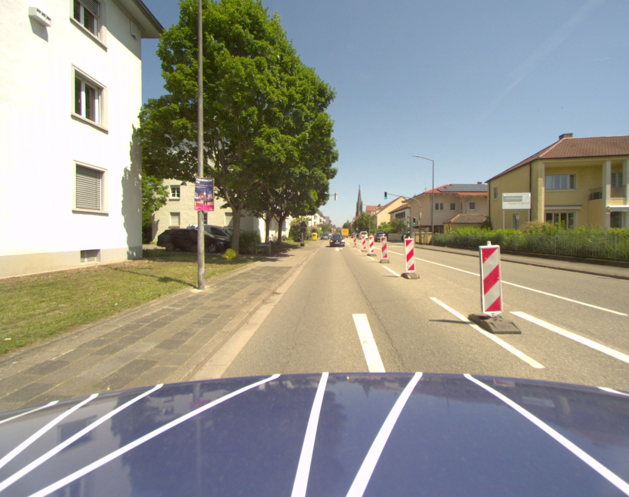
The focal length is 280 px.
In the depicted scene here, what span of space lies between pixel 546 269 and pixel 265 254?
49.2 feet

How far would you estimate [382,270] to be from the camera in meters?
11.6

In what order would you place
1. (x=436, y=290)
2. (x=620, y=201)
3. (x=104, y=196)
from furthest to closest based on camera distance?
(x=620, y=201) > (x=104, y=196) > (x=436, y=290)

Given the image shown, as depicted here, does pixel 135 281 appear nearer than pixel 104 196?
Yes

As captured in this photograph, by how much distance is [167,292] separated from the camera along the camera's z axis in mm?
7051

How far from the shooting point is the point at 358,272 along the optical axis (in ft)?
36.3

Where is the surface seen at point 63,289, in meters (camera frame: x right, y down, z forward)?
(-5.97, 0.95, 6.91)

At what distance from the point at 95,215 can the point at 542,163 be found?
87.3 ft

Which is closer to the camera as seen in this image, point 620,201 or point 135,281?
point 135,281

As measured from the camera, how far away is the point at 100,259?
10.2 m

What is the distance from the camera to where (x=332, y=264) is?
14276 mm

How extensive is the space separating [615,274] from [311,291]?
1041 centimetres

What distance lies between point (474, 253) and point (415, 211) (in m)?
27.2

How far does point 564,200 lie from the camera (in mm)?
20651

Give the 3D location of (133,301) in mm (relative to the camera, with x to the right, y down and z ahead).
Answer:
(-3876, 1116, 6198)

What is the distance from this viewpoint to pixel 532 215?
2034 centimetres

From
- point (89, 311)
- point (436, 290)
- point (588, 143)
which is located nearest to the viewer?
point (89, 311)

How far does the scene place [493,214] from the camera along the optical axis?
2754cm

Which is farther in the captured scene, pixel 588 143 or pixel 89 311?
pixel 588 143

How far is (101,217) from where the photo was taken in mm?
10158

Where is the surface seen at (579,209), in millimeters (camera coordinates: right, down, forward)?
(20619, -3004, 20439)

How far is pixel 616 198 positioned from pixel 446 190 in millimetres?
17946

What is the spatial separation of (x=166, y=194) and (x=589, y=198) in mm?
37673
